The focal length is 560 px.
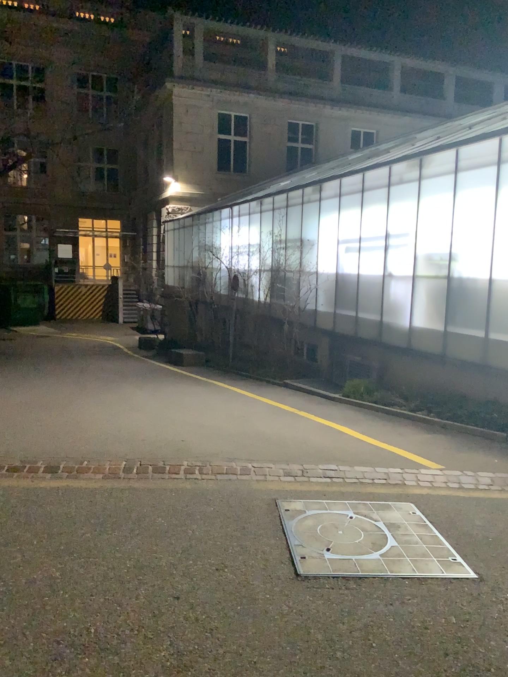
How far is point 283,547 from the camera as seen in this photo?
3.56m

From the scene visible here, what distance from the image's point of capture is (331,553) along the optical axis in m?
3.50

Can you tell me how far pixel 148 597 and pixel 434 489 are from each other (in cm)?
262

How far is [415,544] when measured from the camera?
12.0 feet

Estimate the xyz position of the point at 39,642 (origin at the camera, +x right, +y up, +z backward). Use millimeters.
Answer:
(-967, -1414, -2547)

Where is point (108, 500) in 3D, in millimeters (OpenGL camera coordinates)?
(-1072, -1253, -4168)

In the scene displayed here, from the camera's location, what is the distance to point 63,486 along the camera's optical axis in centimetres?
436

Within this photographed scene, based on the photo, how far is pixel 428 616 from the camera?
9.53ft

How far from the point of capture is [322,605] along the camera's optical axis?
9.66 feet

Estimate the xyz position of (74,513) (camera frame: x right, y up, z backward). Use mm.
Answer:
(-1246, -1269, -3912)

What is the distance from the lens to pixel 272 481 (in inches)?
184

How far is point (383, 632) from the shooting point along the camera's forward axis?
2758 mm

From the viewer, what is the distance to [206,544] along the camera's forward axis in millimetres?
3553

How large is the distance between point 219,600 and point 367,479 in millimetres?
2130
